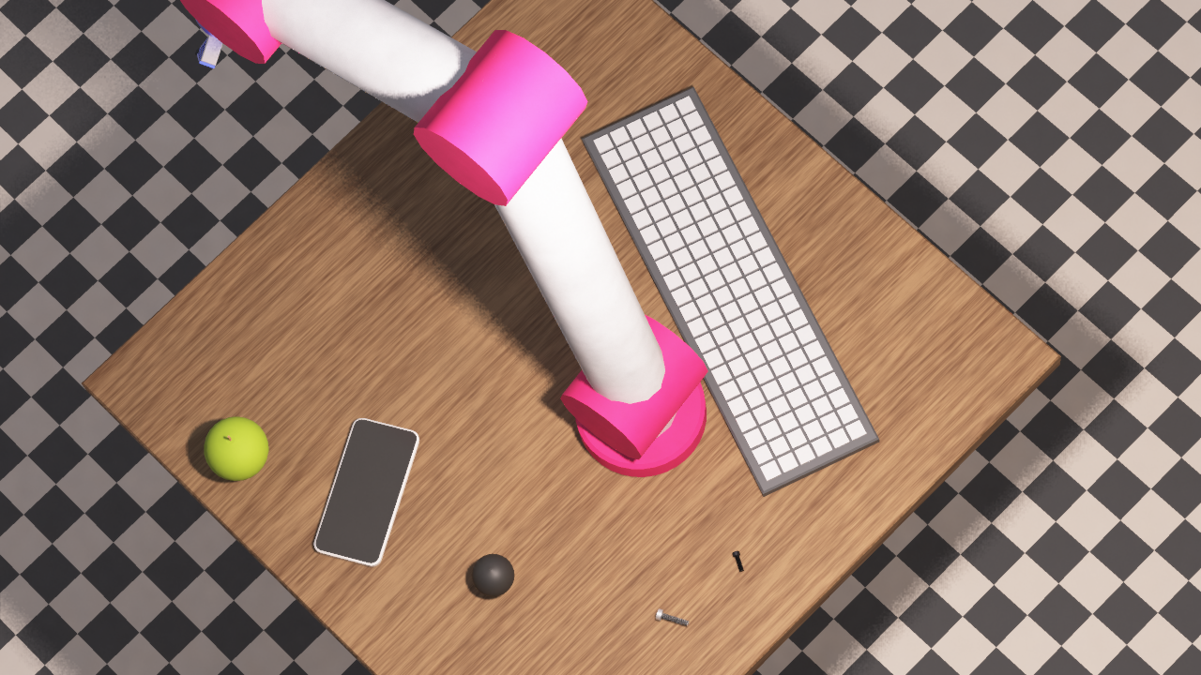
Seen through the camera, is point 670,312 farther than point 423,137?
Yes

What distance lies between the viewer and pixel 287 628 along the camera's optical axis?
161.52 inches

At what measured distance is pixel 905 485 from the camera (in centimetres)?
330.9

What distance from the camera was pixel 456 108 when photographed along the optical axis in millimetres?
2726

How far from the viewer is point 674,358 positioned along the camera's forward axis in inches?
127.01

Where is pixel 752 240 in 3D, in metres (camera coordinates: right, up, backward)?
(0.156, 0.100, -3.393)

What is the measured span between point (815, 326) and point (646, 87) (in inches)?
12.90

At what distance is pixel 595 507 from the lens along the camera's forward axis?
3331mm

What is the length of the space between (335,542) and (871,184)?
115.9 centimetres

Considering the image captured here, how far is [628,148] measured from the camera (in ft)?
11.286

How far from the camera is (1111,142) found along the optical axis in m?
4.220

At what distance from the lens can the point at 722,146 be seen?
343.4 cm

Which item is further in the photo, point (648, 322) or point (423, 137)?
point (648, 322)

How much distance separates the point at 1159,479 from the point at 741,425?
0.922m

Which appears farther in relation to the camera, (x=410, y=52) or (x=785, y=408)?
(x=785, y=408)

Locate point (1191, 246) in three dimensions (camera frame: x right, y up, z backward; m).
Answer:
(0.745, 0.115, -4.163)

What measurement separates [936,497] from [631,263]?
818 mm
